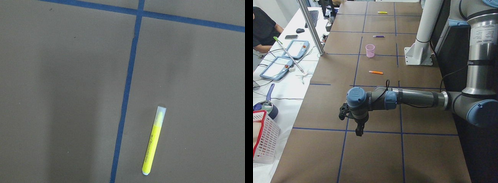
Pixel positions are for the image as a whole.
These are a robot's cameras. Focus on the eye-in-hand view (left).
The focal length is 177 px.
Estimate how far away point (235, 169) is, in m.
0.34
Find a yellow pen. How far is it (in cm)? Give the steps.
Location: (153, 144)
Endpoints: (144, 174), (162, 107)
Size in pixels = √((162 − 144)² + (174 − 107)²) = 69 px
True size ≈ 13.5 cm
Depth = focal length × true size / size in pixels = 177 × 13.5 / 69 = 34.6 cm
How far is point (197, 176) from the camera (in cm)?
34.2
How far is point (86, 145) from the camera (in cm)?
34.0
